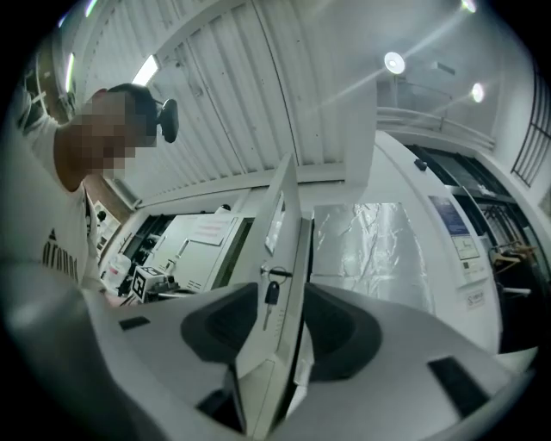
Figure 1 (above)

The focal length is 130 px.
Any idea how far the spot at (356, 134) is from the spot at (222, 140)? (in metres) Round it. 1.4
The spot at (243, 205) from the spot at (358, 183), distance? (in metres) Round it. 1.2
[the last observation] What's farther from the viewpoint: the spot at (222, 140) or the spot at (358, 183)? spot at (222, 140)
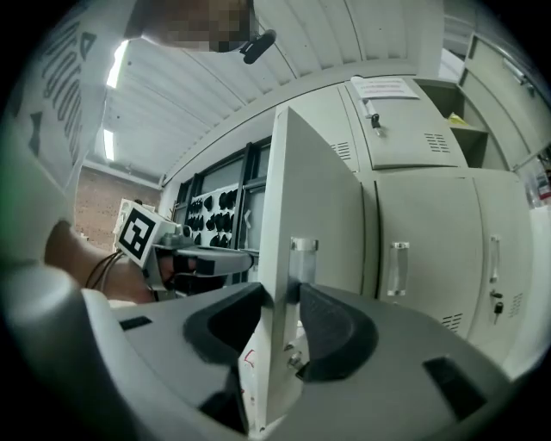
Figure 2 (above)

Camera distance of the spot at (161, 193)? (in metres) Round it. 3.3
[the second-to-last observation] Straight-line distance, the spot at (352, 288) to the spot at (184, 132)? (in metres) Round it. 2.2
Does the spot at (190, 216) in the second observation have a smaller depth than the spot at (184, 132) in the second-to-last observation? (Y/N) N
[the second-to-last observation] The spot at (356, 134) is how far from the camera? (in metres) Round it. 0.8
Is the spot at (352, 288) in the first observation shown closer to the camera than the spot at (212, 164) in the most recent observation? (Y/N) Y
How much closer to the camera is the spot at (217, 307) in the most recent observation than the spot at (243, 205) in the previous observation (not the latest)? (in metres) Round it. 1.3
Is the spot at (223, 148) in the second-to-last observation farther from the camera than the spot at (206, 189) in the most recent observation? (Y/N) N
